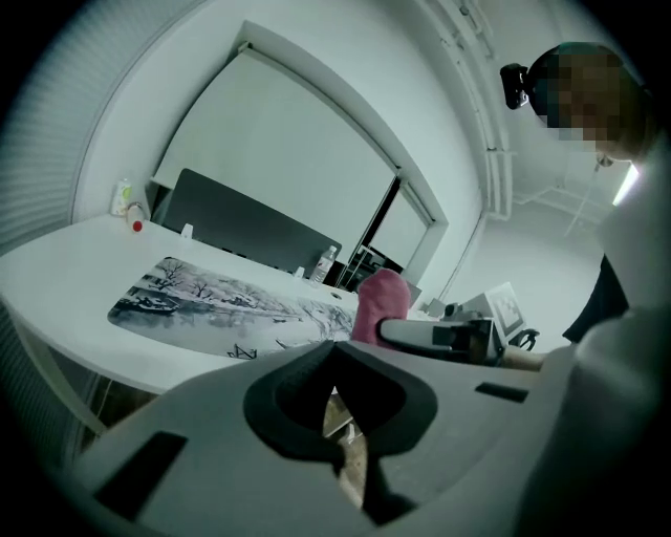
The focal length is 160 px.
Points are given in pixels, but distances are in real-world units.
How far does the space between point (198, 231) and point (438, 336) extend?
775 mm

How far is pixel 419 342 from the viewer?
0.471 ft

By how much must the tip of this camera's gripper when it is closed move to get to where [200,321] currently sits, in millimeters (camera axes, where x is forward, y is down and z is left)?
(142, 58, 281)

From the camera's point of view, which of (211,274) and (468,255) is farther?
(468,255)

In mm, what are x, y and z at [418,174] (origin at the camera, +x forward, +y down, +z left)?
(1061, -725, -652)

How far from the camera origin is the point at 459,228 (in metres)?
1.749

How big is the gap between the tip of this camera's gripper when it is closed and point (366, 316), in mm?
69

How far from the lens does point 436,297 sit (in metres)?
2.203

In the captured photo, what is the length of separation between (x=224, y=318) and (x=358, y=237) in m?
1.012

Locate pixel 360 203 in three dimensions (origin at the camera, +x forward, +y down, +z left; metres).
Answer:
(1.055, -0.437, -0.168)

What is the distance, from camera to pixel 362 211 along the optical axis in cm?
108.8

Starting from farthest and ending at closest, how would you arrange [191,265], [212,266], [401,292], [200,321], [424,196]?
1. [424,196]
2. [212,266]
3. [191,265]
4. [200,321]
5. [401,292]

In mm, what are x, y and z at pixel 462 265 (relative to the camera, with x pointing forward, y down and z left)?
(2213, -9, -2101)

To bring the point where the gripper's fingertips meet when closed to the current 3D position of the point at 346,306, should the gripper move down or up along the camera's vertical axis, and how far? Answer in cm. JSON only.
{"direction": "down", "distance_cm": 14.8}

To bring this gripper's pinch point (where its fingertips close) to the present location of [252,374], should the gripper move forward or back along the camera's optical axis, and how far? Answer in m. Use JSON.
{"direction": "back", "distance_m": 0.050}

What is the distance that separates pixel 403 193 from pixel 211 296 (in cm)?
151.2

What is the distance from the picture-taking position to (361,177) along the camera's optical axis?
0.976 metres

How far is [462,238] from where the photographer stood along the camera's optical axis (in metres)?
1.960

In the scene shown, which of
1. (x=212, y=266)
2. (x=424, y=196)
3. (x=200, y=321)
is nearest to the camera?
(x=200, y=321)

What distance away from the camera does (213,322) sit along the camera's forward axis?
27.1 cm

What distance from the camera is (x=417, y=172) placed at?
104.6cm

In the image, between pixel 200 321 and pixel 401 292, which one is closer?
pixel 401 292

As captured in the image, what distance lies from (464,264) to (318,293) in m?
2.673

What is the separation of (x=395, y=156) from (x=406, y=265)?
1.151 meters

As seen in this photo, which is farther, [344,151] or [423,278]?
[423,278]

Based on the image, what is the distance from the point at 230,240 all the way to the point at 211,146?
0.482 metres

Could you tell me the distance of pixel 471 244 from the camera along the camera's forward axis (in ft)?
7.116
